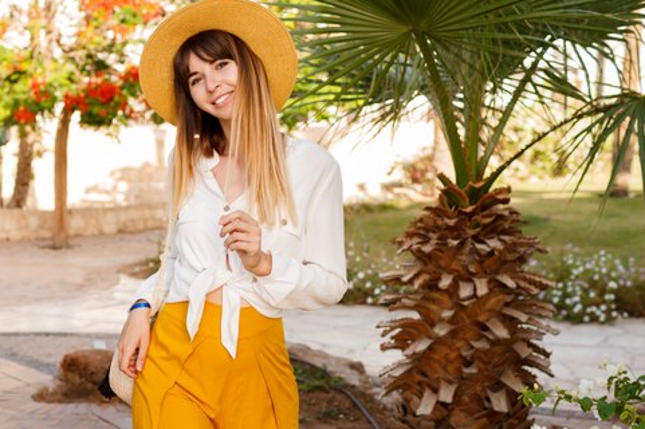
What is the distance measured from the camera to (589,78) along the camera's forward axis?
3.75 meters

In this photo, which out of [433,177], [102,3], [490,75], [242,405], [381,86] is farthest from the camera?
[433,177]

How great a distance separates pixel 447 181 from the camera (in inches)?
160

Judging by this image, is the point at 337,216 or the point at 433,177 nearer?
the point at 337,216

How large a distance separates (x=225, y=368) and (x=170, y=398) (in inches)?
5.8

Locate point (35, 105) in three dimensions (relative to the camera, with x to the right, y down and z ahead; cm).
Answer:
(-369, -141, 1268)

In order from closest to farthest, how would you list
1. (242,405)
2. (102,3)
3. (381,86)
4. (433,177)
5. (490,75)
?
(242,405), (490,75), (381,86), (102,3), (433,177)

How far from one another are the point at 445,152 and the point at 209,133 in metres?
16.6

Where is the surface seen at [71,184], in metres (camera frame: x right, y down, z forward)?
(-4.82, -0.58, 18.93)

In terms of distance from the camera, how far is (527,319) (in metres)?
4.10

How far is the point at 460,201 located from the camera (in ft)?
13.5

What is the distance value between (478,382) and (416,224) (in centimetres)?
71

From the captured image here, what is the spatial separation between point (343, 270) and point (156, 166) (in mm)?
17537

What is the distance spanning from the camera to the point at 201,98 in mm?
2538

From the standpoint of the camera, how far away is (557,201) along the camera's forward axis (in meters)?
18.2

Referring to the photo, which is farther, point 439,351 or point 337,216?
point 439,351

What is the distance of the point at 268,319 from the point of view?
96.4 inches

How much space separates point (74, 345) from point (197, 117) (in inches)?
221

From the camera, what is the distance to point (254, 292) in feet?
7.86

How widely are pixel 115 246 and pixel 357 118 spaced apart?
39.4 feet

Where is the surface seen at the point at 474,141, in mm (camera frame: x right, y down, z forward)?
(620, -299, 4074)

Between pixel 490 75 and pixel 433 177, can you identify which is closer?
pixel 490 75

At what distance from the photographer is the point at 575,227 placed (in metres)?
14.8
